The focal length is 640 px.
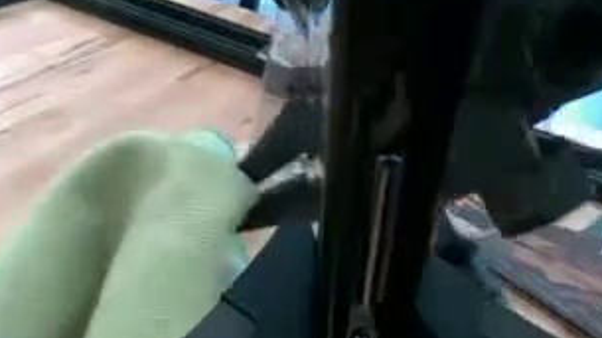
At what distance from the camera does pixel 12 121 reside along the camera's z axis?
491mm

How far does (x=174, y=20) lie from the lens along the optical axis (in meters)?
0.711

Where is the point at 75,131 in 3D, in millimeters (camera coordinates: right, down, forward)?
(-178, -30, 500)

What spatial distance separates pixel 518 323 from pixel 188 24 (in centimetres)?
69.0

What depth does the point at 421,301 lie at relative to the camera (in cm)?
7.7

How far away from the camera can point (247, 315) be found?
0.072 metres

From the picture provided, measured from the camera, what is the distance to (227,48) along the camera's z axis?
0.675 metres

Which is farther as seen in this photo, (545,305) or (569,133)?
(569,133)

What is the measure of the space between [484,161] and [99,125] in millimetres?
390

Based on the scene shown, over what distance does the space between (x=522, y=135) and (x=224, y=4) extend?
2.193ft

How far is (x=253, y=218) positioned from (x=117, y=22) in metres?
0.524

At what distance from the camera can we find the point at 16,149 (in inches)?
18.19

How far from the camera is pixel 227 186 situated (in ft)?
0.795

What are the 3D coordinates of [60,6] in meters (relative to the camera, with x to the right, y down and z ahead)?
(-0.276, -0.185, 0.716)

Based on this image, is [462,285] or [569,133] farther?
[569,133]

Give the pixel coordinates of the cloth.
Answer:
(123, 257)

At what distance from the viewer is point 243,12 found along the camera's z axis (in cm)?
79.7

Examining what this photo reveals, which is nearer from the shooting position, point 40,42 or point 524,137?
point 524,137
